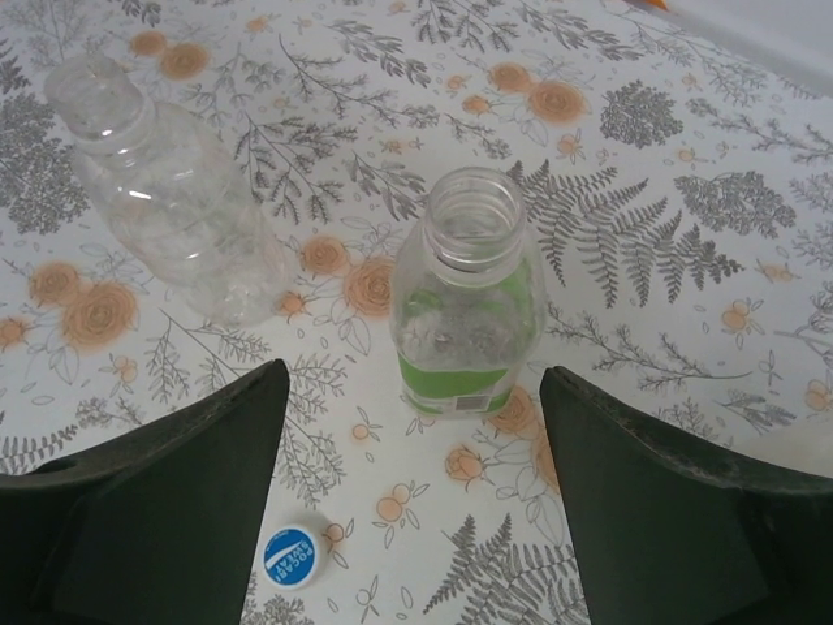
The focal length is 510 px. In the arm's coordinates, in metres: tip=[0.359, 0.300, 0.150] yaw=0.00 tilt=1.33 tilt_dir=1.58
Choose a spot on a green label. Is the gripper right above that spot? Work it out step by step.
Green label: at (449, 383)
Where the gripper would land: (427, 462)
Error right in the picture: about 0.012 m
Error up in the picture: about 0.016 m
Picture right, in the arm's axes = (cos(yaw), sin(yaw)) = (cos(0.00), sin(0.00)) = (1.000, 0.000)
Picture up, in the arm's axes = (-sin(yaw), cos(yaw)) = (0.000, 1.000)
Move = error right * picture right + error up * picture up = 0.012 * (1.000, 0.000) + 0.016 * (0.000, 1.000) = (0.012, 0.016) m
New position = tip + move = (0.359, 0.300) + (0.012, 0.016) = (0.371, 0.316) m
Distance to move = sqrt(0.012^2 + 0.016^2) = 0.02000 m
Lined up (within 0.02 m)? 0.02000 >= 0.02, so no
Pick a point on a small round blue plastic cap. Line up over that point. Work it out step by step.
Small round blue plastic cap: at (292, 556)
Where the gripper would land: (427, 462)
Error right in the picture: about -0.063 m
Error up in the picture: about -0.046 m
Picture right, in the arm's axes = (cos(yaw), sin(yaw)) = (cos(0.00), sin(0.00)) = (1.000, 0.000)
Picture up, in the arm's axes = (-sin(yaw), cos(yaw)) = (0.000, 1.000)
Move = error right * picture right + error up * picture up = -0.063 * (1.000, 0.000) + (-0.046) * (0.000, 1.000) = (-0.063, -0.046) m
New position = tip + move = (0.359, 0.300) + (-0.063, -0.046) = (0.296, 0.254) m
Distance to move = sqrt((-0.063)^2 + (-0.046)^2) = 0.078 m
Lined up already (within 0.02 m)? 0.078 >= 0.02, so no
